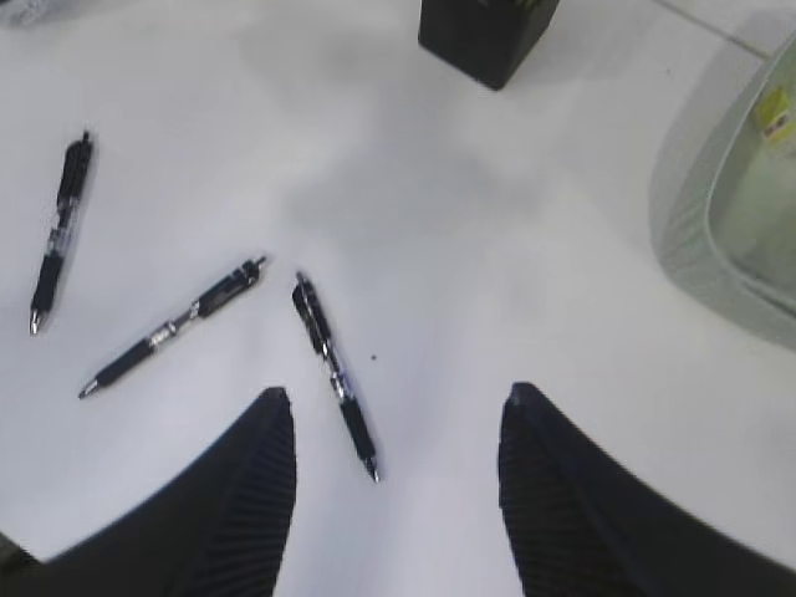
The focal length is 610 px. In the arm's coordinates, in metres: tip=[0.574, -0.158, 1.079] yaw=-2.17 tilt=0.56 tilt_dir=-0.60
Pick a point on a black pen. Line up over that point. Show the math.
Black pen: at (78, 154)
Going straight down, the gripper lands at: (387, 371)
Offset right in the image ≈ -0.211 m
Offset up in the image ≈ 0.150 m
Image right, in the arm's axes = (cos(yaw), sin(yaw)) = (cos(-2.17), sin(-2.17)) = (-0.564, -0.826)
Image up, in the arm's axes = (-sin(yaw), cos(yaw)) = (0.826, -0.564)
Move = offset right × image right + offset up × image up = -0.211 × (-0.564, -0.826) + 0.150 × (0.826, -0.564) = (0.243, 0.090) m
New position = tip + move = (0.574, -0.158) + (0.243, 0.090) = (0.817, -0.068) m
Length of the move = √(0.243² + 0.090²) = 0.259 m
Already lined up (within 0.02 m)? 0.259 ≥ 0.02, so no
